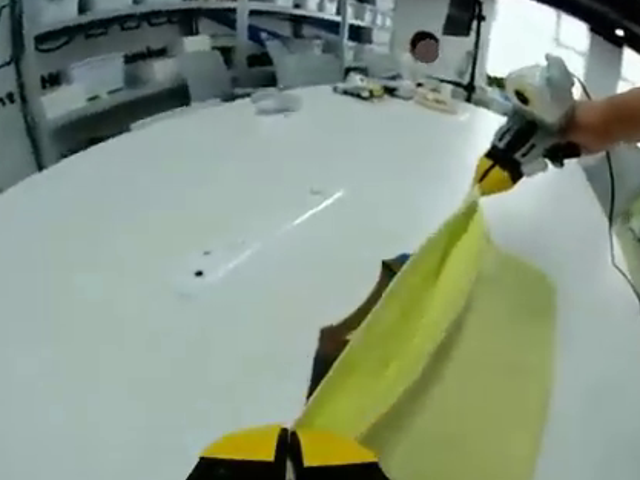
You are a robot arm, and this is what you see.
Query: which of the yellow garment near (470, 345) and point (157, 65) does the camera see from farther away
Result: point (157, 65)
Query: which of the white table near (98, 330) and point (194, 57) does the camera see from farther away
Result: point (194, 57)
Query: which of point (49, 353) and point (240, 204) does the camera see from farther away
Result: point (240, 204)
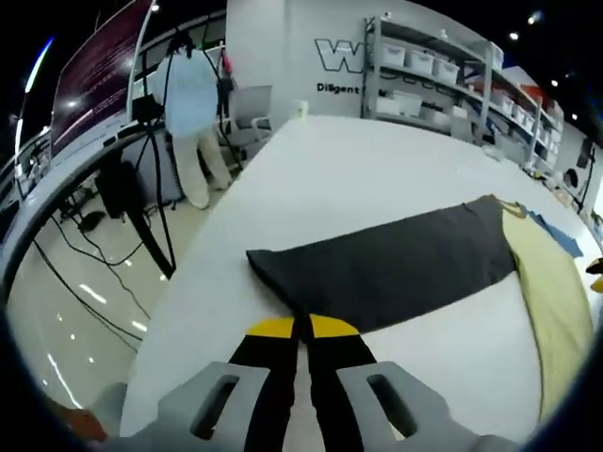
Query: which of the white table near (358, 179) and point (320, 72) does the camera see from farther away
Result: point (320, 72)
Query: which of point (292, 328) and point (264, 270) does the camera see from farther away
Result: point (264, 270)
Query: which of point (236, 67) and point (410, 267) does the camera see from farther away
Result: point (236, 67)
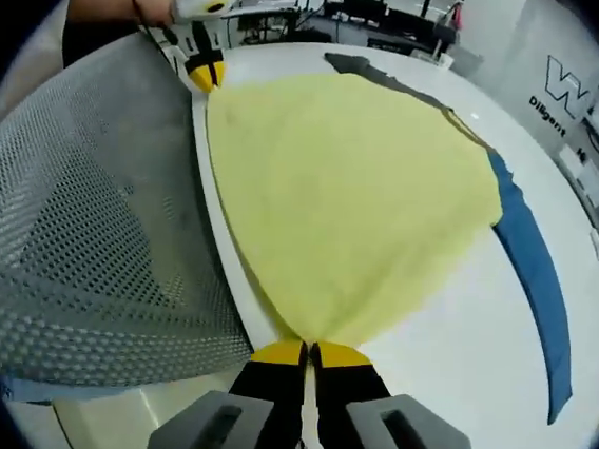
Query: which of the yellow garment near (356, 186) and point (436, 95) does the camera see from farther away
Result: point (436, 95)
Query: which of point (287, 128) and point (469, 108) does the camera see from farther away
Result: point (469, 108)
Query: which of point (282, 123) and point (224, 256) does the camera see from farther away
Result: point (282, 123)
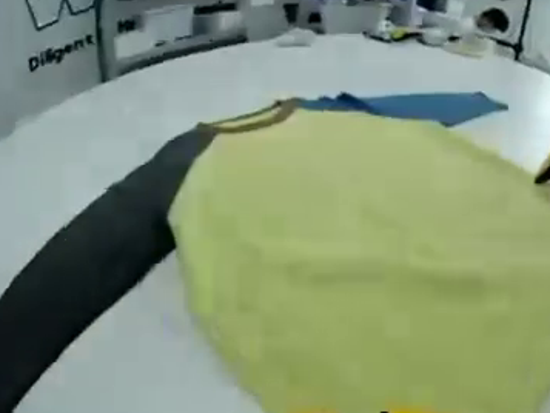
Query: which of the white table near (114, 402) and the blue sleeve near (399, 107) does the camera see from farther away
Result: the blue sleeve
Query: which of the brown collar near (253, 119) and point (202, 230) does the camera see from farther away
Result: the brown collar near (253, 119)
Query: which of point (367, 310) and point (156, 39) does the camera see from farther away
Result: point (156, 39)
